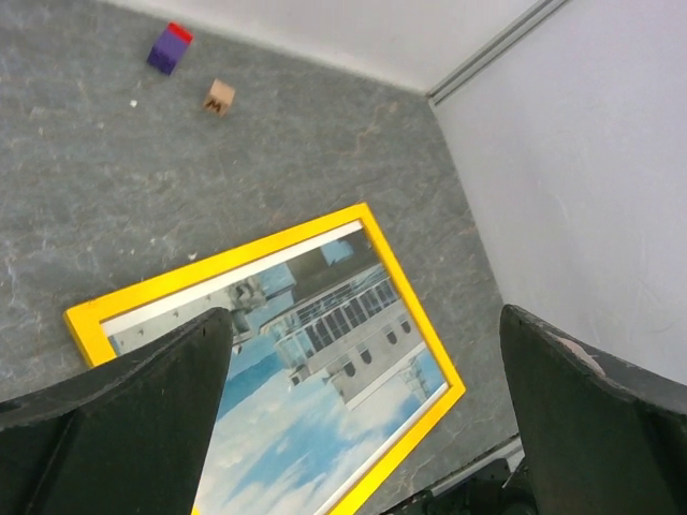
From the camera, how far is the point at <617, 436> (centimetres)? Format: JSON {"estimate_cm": 7.6}
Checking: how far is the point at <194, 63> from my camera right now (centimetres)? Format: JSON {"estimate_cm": 65.2}
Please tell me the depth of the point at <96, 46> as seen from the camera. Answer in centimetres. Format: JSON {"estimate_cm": 57.1}
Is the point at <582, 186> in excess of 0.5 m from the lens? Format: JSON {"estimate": true}
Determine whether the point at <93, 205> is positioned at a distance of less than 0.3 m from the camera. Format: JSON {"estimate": false}
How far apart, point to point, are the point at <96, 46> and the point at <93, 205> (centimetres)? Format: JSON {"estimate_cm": 21.3}
